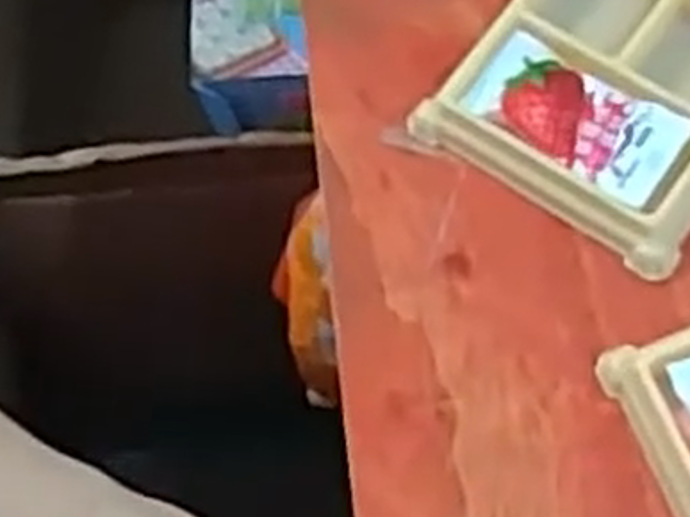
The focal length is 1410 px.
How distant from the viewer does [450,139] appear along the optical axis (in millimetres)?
378

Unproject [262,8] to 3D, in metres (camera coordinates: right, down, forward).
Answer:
(-0.041, -0.129, 0.731)

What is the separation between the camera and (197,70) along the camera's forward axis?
726 millimetres

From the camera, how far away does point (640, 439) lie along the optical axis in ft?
1.113

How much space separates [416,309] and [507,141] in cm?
5.0

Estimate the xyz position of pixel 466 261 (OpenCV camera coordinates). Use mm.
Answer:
(32, 1, 367)

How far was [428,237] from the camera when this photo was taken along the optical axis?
372mm

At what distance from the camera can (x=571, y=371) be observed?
35.3 cm

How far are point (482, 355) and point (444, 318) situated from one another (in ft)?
0.045

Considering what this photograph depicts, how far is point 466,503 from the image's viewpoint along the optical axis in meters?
0.343

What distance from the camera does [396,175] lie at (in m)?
0.379

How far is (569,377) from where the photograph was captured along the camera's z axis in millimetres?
353

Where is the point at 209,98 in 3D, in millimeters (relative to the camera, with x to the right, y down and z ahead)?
(-68, -81, 728)

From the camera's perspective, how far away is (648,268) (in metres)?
0.359

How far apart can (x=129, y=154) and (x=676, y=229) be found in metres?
0.423

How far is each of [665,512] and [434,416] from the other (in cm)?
6.2
